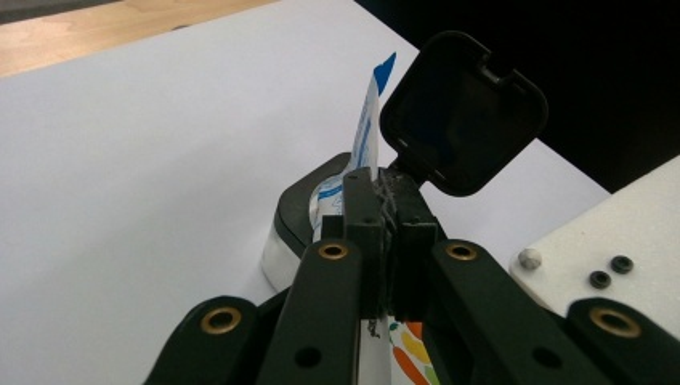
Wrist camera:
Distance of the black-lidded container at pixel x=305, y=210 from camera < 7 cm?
no
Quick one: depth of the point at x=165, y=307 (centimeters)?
20.9 cm
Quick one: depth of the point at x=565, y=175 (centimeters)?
40.9 cm
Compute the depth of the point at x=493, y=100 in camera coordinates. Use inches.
6.9 in
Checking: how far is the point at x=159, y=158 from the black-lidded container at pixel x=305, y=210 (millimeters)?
150 mm
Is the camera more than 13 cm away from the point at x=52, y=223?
yes
